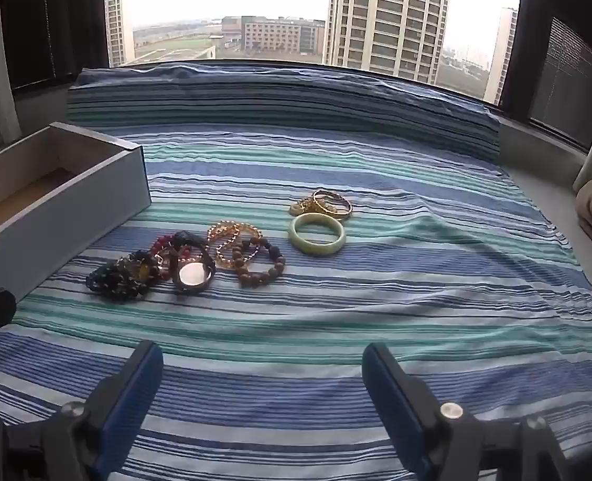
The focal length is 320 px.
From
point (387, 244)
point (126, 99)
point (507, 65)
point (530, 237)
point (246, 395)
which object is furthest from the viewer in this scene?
point (507, 65)

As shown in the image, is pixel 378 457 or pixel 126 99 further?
pixel 126 99

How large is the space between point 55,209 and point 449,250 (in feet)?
1.787

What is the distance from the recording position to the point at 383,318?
345mm

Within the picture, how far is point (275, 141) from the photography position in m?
0.680

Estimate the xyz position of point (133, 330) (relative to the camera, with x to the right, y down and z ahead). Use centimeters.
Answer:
(-16.8, 9.4, 29.8)

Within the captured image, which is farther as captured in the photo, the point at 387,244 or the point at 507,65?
the point at 507,65

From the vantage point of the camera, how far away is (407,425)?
7.7 cm

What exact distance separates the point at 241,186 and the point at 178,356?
31.7cm

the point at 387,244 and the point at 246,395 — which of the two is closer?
the point at 246,395

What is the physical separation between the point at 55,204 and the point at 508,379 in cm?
57.4

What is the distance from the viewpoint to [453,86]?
2.792ft

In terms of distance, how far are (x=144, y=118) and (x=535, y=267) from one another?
923 mm

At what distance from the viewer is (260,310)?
341mm

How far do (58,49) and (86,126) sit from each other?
0.361 m

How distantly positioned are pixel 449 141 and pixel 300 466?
822mm

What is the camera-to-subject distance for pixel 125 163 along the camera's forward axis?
1.275 ft

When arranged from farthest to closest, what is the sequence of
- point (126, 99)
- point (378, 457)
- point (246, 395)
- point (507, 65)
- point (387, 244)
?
1. point (507, 65)
2. point (126, 99)
3. point (387, 244)
4. point (246, 395)
5. point (378, 457)

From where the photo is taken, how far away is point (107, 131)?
70.0cm

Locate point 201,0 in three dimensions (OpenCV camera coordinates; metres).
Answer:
(-0.246, -0.695, 0.706)

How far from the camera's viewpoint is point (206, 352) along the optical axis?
0.960 feet

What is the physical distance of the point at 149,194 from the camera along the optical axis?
456 mm

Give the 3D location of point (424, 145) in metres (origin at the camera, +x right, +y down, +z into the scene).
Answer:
(0.341, -0.250, 0.773)
